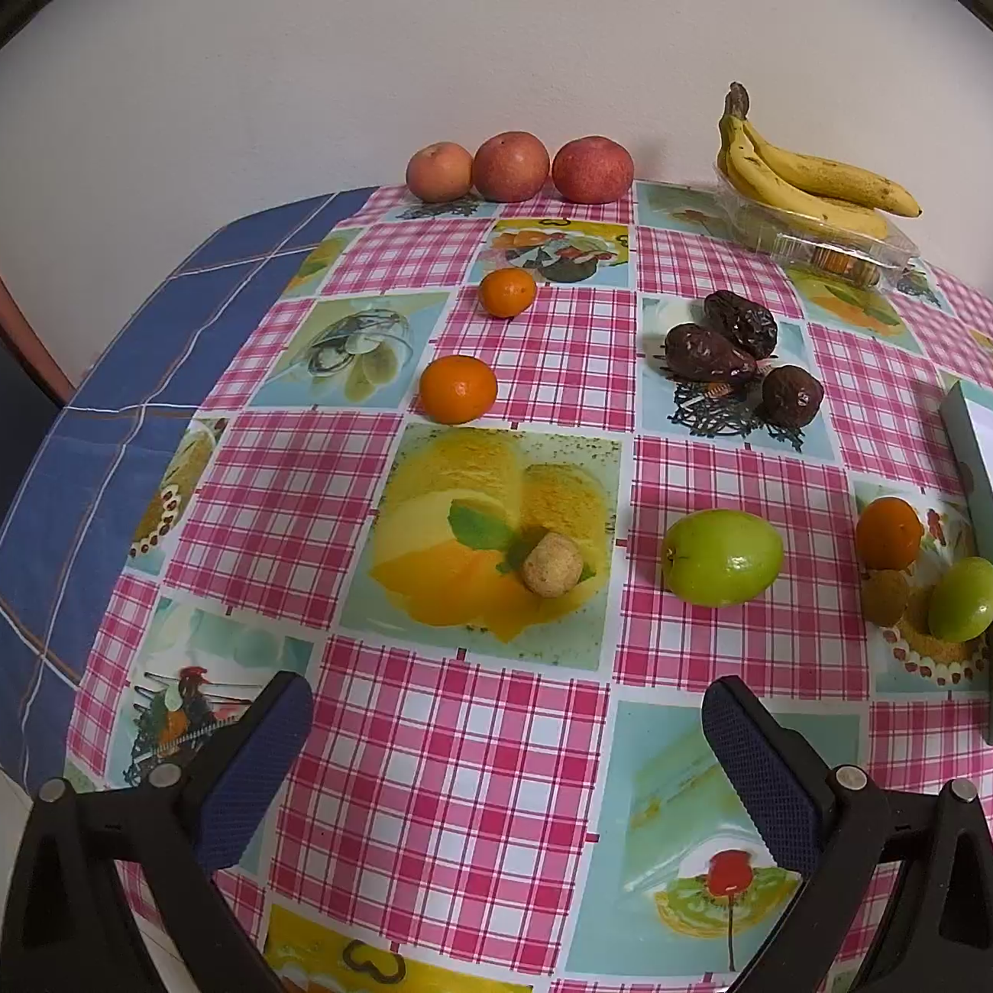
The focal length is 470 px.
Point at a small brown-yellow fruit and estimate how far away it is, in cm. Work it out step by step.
Position in the image: (553, 567)
Edge pixels: (532, 592), (574, 543)
Size in pixels = √((574 - 532)² + (592 - 543)²) = 65 px
Actual size ≈ 2.6 cm
Distance from the camera = focal length × actual size / size in pixels = 470 × 2.6 / 65 = 18.8 cm
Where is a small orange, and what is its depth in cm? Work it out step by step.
Position in the image: (455, 384)
Edge pixels: (419, 389), (496, 389)
Size in pixels = 496 - 419 = 77 px
Actual size ≈ 3.8 cm
Distance from the camera = focal length × actual size / size in pixels = 470 × 3.8 / 77 = 23.2 cm
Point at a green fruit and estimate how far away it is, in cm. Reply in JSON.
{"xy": [718, 556], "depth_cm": 15.9}
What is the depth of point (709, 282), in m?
0.274
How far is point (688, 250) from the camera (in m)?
0.300
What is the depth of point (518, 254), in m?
0.308
